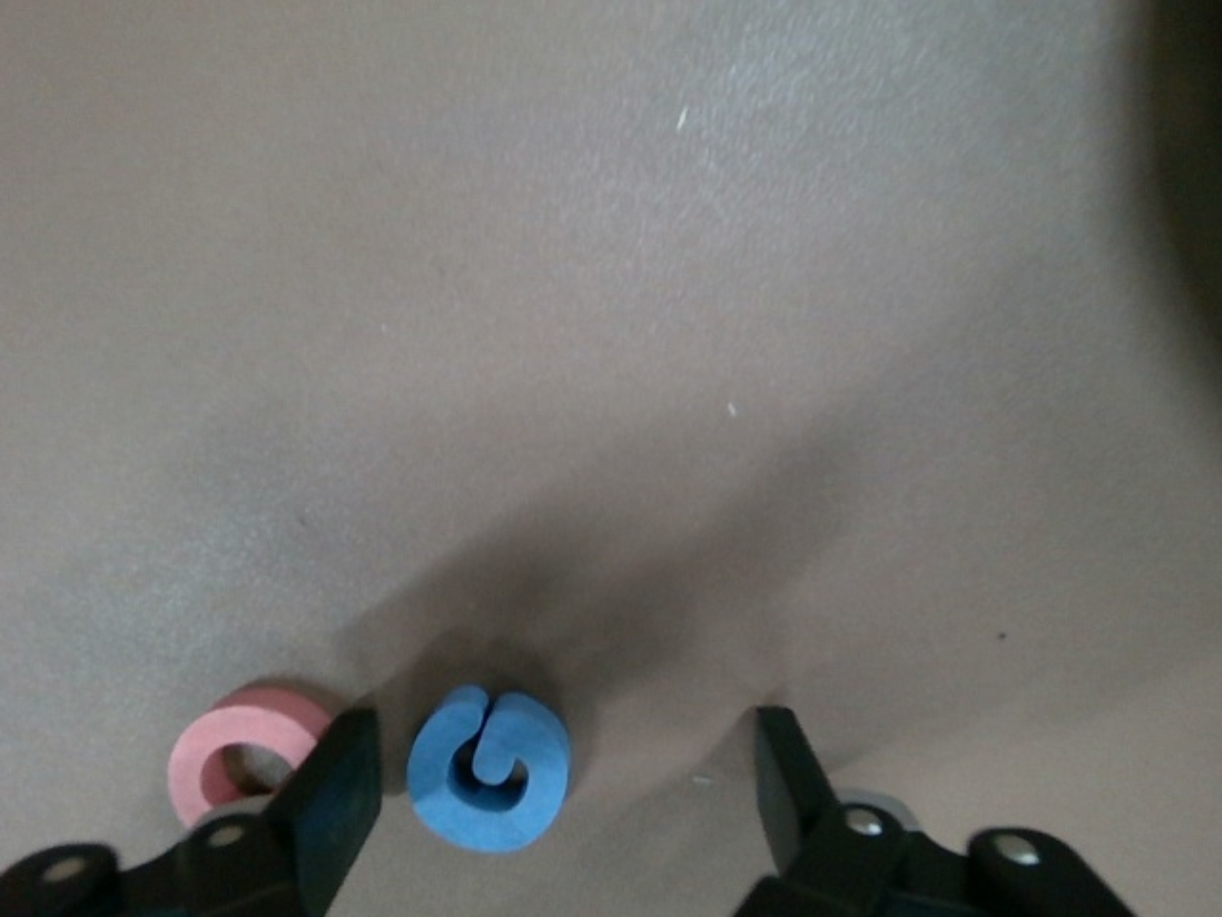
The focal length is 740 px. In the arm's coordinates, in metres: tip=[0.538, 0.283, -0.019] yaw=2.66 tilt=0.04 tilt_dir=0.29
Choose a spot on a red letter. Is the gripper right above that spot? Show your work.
Red letter: pixel (249, 753)
Going straight down, the gripper lands at: (566, 730)
Gap right in the image ≈ -0.063 m
Gap up in the image ≈ 0.002 m
Image right, in the arm's axes = (cos(yaw), sin(yaw)) = (cos(2.66), sin(2.66)) = (-0.886, 0.463)
Image up, in the arm's axes = (-sin(yaw), cos(yaw)) = (-0.463, -0.886)
Move = gap right × image right + gap up × image up = -0.063 × (-0.886, 0.463) + 0.002 × (-0.463, -0.886) = (0.055, -0.031) m
Target = tip + move = (0.538, 0.283) + (0.055, -0.031) = (0.593, 0.252) m
Distance to move = √(0.055² + (-0.031)²) = 0.063 m
Lined up (within 0.02 m)? 0.063 ≥ 0.02, so no
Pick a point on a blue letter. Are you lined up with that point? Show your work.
Blue letter: pixel (487, 768)
Going straight down, the gripper lands at: (566, 730)
Gap right in the image ≈ -0.013 m
Gap up in the image ≈ 0.003 m
Image right, in the arm's axes = (cos(yaw), sin(yaw)) = (cos(2.66), sin(2.66)) = (-0.886, 0.463)
Image up, in the arm's axes = (-sin(yaw), cos(yaw)) = (-0.463, -0.886)
Move = gap right × image right + gap up × image up = -0.013 × (-0.886, 0.463) + 0.003 × (-0.463, -0.886) = (0.010, -0.009) m
Target = tip + move = (0.538, 0.283) + (0.010, -0.009) = (0.548, 0.274) m
Distance to move = √(0.010² + (-0.009)²) = 0.013 m
Lined up (within 0.02 m)? 0.013 < 0.02, so yes
